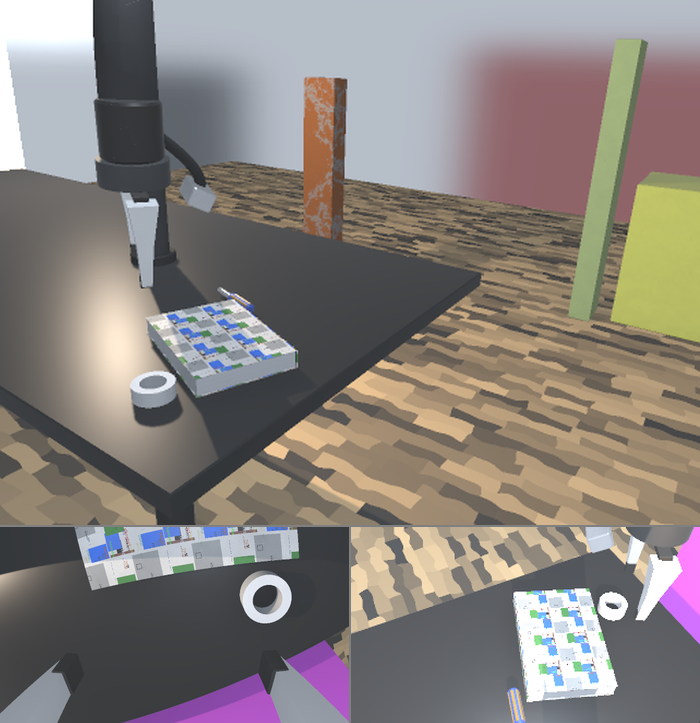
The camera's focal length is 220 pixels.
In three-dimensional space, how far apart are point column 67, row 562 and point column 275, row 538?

approx. 22.6 cm

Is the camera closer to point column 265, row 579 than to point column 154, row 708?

yep

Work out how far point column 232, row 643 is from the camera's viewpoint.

approx. 25.1 cm

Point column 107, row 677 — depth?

approx. 30.1 cm

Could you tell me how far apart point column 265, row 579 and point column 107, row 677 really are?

approx. 24.7 cm

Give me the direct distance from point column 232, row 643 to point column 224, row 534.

approx. 13.1 cm

